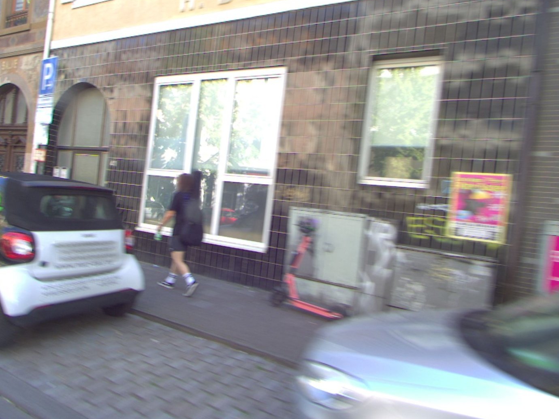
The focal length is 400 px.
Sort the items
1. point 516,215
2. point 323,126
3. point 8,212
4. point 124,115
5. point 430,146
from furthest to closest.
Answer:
point 124,115, point 323,126, point 430,146, point 516,215, point 8,212

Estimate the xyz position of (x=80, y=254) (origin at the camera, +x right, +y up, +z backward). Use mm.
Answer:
(-1974, -427, -3798)

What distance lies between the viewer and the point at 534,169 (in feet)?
16.9

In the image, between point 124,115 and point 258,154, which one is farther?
point 124,115

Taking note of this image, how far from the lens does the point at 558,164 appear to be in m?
5.08

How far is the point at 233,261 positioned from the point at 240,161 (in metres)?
1.71

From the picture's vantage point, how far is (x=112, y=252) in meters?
4.15

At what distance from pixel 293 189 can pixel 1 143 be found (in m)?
8.97

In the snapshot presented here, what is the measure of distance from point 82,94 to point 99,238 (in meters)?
6.81

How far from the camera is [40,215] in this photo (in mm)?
3513

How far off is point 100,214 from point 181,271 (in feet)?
7.94

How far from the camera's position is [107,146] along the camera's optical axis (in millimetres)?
8832

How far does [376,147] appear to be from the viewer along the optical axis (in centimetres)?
618

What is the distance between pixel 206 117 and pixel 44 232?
4.48 m

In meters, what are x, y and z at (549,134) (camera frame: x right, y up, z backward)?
(3.22, 0.86, -5.15)

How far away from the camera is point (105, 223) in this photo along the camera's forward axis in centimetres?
411

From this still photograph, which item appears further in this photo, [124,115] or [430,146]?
[124,115]

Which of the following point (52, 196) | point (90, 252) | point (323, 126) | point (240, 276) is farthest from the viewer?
point (240, 276)

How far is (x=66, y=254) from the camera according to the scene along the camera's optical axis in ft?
11.9

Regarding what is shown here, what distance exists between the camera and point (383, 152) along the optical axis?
6.17 m

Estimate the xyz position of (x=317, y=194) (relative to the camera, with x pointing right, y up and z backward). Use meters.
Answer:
(0.59, 0.22, -6.33)

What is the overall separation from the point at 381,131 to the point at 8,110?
10335 millimetres

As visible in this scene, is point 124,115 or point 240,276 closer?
point 240,276
